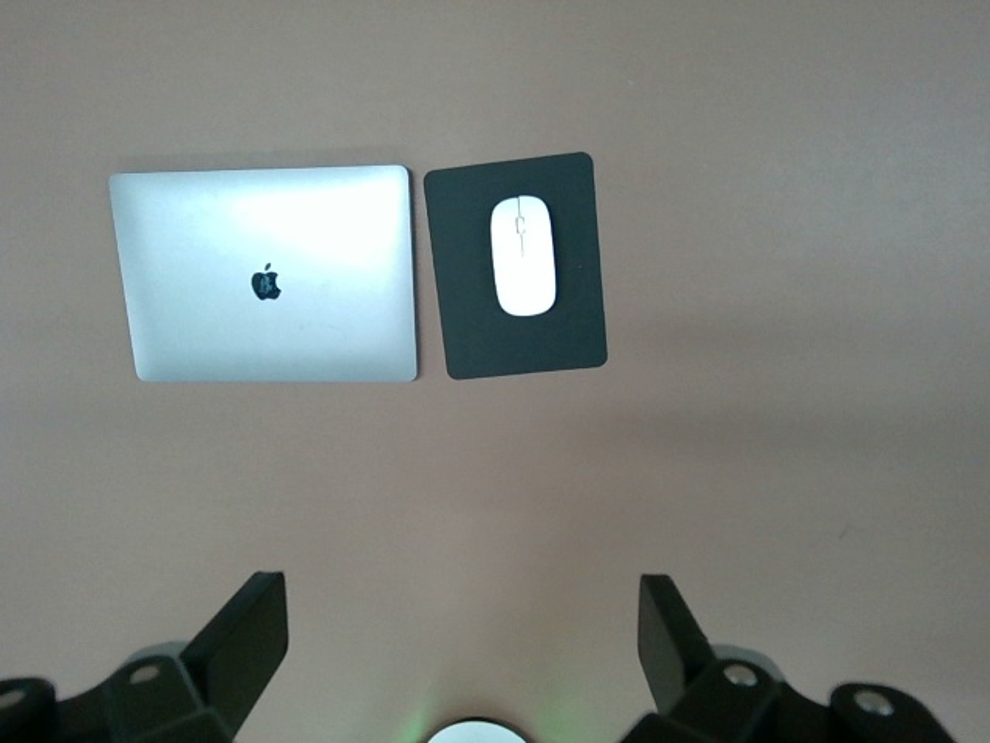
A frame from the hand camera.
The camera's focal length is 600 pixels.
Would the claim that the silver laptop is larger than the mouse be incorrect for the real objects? no
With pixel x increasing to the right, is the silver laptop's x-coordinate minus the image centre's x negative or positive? negative
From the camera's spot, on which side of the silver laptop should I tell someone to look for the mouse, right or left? right
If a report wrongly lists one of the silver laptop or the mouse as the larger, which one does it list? the mouse
